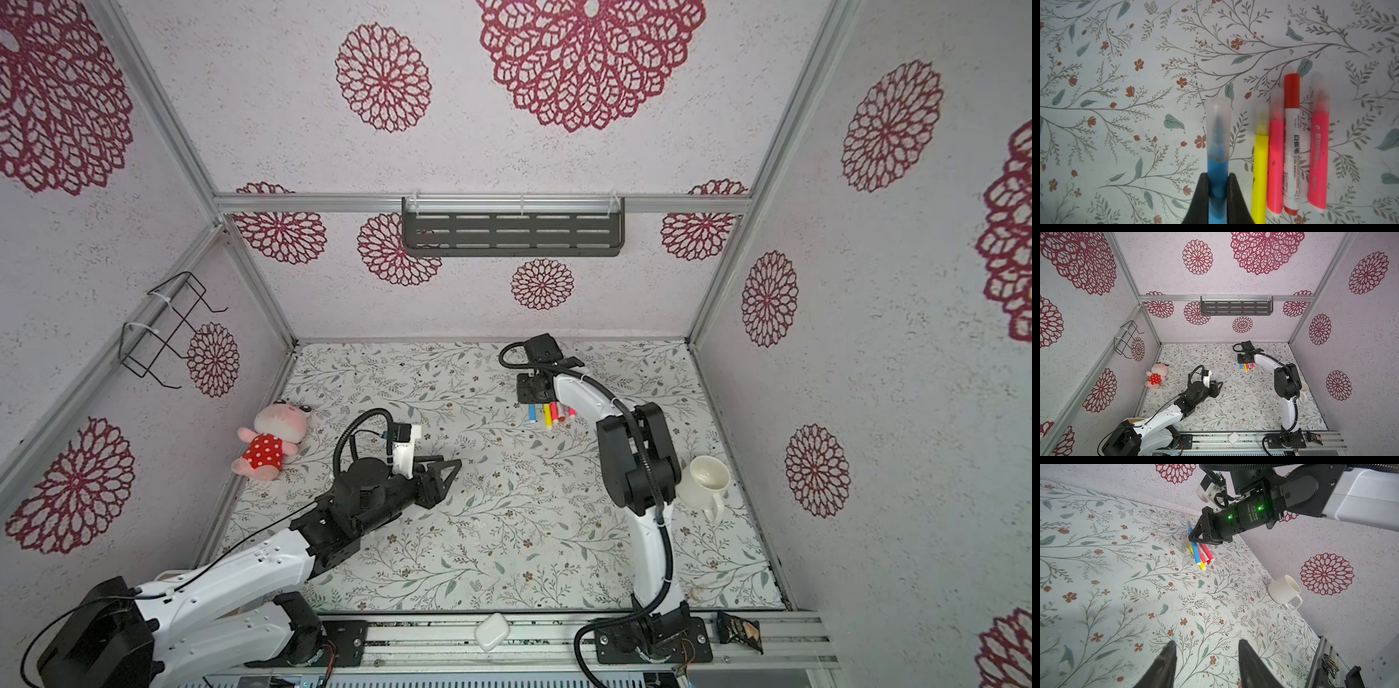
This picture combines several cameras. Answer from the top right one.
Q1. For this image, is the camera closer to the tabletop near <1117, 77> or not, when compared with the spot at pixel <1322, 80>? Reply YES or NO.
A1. NO.

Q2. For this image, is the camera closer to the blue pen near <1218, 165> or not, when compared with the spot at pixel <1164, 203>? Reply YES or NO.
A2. YES.

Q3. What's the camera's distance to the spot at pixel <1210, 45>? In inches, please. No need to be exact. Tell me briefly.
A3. Looks like 7 in.

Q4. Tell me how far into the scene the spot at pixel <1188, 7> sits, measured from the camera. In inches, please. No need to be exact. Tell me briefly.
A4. It's 7 in away.

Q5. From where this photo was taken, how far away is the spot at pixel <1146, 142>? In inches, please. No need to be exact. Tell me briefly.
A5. I'd say 7 in.

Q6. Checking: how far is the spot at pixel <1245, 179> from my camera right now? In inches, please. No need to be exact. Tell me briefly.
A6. Estimated at 6 in.

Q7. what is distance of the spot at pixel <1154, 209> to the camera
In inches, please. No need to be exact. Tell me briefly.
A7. About 7 in.

